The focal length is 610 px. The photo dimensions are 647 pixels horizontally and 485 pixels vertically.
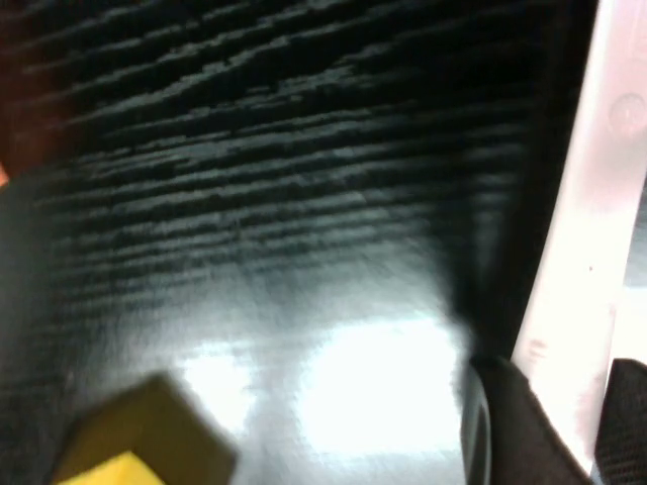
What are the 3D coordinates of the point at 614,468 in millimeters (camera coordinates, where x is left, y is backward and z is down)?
(-46, -96, 34)

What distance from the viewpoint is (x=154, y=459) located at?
5.91 inches

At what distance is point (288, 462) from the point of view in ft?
0.548

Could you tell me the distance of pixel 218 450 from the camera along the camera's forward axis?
0.166 metres

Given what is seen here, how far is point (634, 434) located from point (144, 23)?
114 millimetres

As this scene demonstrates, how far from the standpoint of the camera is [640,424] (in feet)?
0.289

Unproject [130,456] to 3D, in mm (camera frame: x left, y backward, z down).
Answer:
(45, -146, 49)

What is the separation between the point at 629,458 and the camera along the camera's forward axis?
0.091m

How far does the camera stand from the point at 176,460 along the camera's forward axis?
0.155 meters

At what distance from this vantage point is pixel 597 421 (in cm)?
10.1

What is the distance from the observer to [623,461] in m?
0.093

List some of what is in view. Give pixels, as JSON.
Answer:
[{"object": "pale strip", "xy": [591, 232]}]
